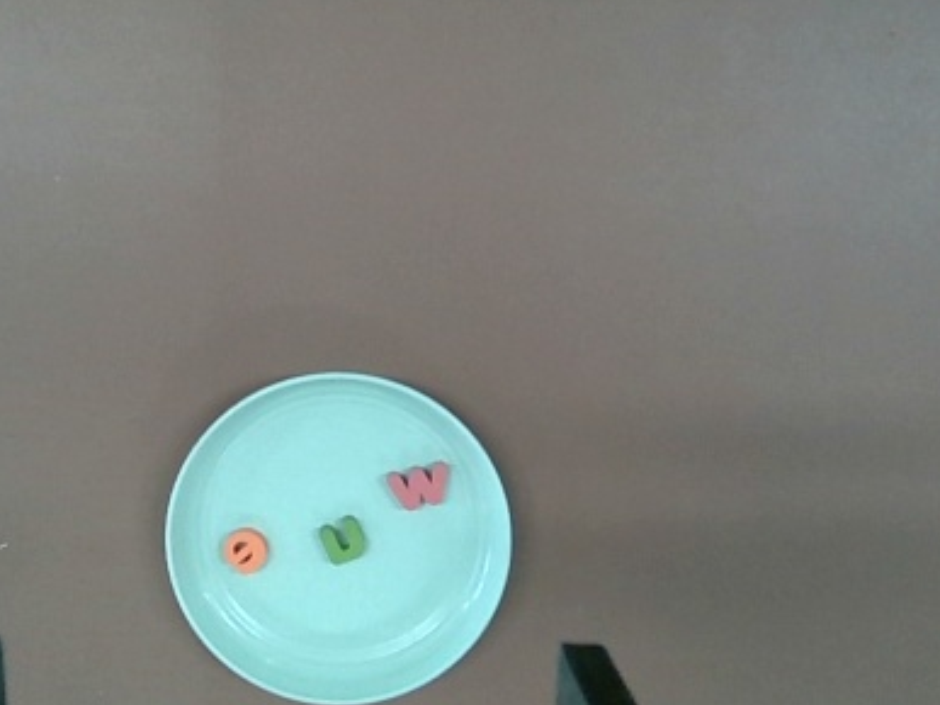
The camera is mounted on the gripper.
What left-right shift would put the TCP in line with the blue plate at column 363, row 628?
Right by 22 mm
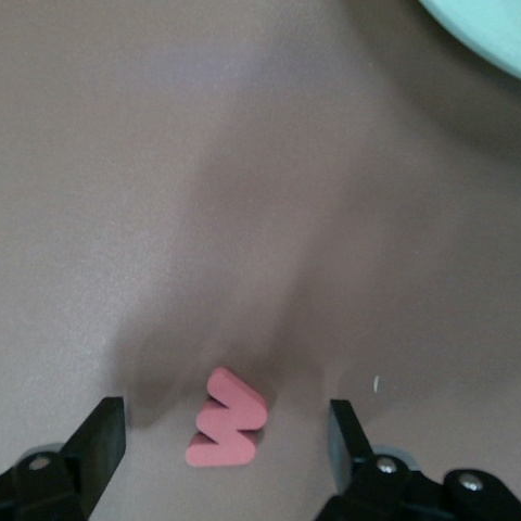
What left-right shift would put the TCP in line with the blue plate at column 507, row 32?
Right by 92 mm
